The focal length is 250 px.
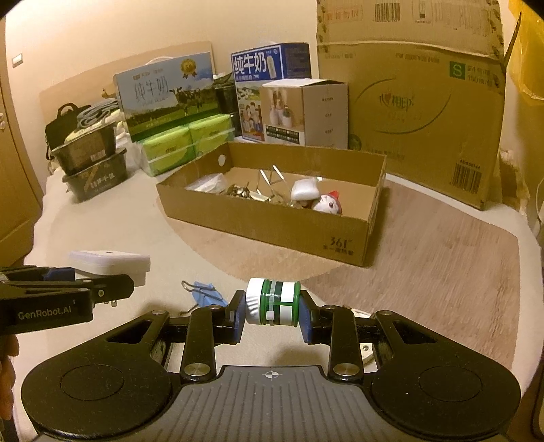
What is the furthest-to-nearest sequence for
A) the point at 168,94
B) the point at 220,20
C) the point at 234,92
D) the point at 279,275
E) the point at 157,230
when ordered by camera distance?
the point at 220,20
the point at 234,92
the point at 168,94
the point at 157,230
the point at 279,275

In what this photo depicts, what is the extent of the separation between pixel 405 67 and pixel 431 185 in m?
0.231

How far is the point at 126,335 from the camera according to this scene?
2.79 inches

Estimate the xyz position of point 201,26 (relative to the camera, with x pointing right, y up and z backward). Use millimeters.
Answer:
(-549, 1634, -1427)

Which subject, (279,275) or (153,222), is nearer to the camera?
(279,275)

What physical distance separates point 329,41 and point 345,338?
0.578m

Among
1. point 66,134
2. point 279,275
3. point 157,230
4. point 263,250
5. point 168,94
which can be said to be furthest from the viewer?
point 66,134

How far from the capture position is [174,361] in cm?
19.1

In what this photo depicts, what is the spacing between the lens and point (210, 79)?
62.3 cm

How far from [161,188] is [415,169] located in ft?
1.544

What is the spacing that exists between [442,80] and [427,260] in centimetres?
30.6

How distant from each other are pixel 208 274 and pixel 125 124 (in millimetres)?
542

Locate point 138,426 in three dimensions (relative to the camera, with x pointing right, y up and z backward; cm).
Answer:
(-2.7, -3.8, -3.5)

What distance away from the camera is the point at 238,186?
487 millimetres

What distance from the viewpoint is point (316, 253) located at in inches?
12.41

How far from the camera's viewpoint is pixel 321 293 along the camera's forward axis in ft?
0.889

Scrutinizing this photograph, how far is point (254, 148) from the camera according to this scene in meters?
0.513

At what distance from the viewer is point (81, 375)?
0.043 metres

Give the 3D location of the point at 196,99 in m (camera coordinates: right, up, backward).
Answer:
(-0.216, 0.386, -0.629)

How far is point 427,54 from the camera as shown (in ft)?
0.944

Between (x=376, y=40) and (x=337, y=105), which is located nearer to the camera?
(x=376, y=40)

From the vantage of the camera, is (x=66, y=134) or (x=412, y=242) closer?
(x=412, y=242)

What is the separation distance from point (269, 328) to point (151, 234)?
0.872ft
